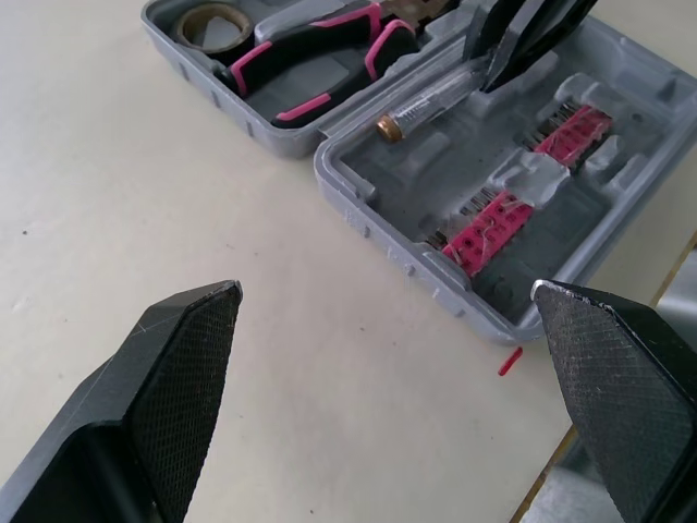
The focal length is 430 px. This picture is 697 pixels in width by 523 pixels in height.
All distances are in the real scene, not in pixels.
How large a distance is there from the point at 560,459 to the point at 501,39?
0.182 metres

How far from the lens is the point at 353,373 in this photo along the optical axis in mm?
167

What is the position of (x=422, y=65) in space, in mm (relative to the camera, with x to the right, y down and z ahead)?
(37, -100, 221)

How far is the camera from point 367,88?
208 mm

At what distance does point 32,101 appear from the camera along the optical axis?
0.681ft

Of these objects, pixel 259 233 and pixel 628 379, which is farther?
pixel 259 233

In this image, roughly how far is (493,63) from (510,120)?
0.038m

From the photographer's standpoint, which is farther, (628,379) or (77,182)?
(77,182)

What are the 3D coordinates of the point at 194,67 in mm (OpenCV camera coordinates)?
(-75, -93, 206)

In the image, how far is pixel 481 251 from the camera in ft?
0.577

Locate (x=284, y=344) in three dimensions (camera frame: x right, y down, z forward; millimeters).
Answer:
(-26, 33, 169)

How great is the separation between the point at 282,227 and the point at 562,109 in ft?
0.522

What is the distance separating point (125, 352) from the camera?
0.067 m

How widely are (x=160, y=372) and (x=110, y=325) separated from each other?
12.0cm

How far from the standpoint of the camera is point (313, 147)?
0.204m

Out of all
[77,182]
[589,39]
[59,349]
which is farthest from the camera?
[589,39]

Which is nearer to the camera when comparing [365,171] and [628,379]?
[628,379]

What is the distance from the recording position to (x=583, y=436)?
81mm

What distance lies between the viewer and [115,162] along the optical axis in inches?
7.76

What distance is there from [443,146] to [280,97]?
85mm

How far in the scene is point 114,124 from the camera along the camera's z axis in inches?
8.12

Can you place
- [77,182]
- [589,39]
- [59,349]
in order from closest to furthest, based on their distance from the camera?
[59,349], [77,182], [589,39]
